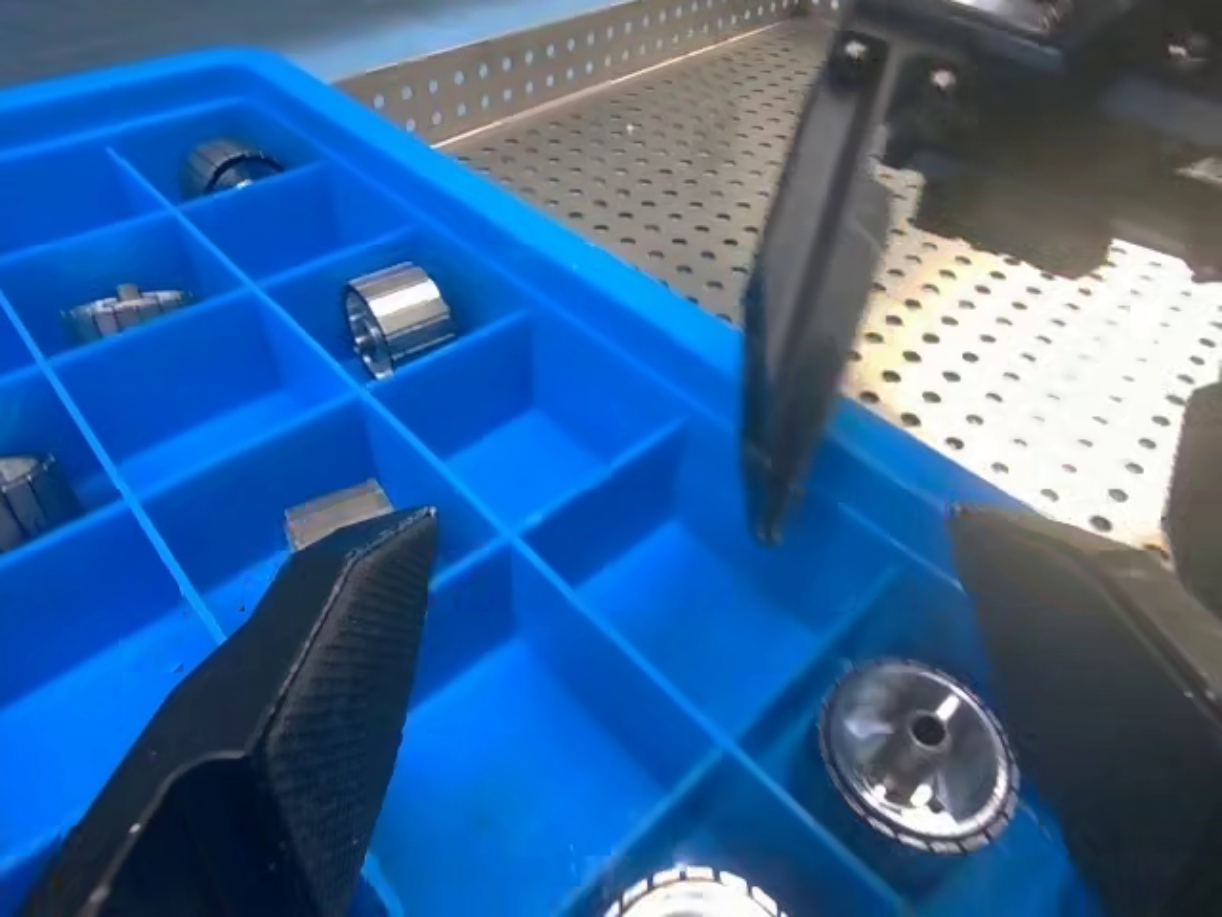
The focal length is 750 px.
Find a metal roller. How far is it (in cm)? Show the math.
Pixel: (396, 310)
Edge pixels: (354, 337), (438, 291)
Span in pixels = sqrt((438 - 354)^2 + (337 - 291)^2) = 96 px
True span ≈ 2.8 cm
Depth = focal length * true span / span in pixels = 750 * 2.8 / 96 = 21.9 cm
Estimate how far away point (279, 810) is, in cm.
6.0
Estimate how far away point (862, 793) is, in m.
0.13
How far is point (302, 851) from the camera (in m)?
0.06
